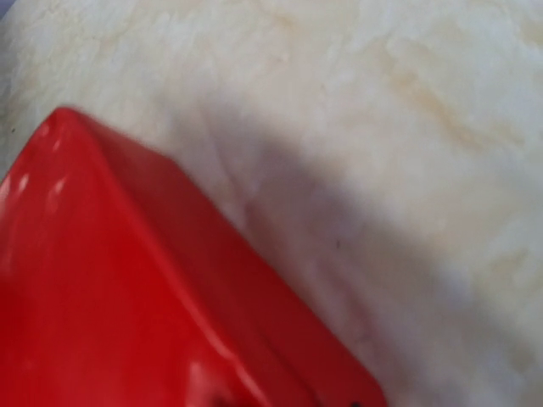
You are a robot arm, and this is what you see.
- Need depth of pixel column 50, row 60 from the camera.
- 13.7 inches
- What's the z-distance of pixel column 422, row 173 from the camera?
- 6.1 inches
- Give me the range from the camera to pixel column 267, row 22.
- 8.7 inches
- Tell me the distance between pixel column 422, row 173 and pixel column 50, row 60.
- 13.2 inches
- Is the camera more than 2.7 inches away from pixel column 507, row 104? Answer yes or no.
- yes
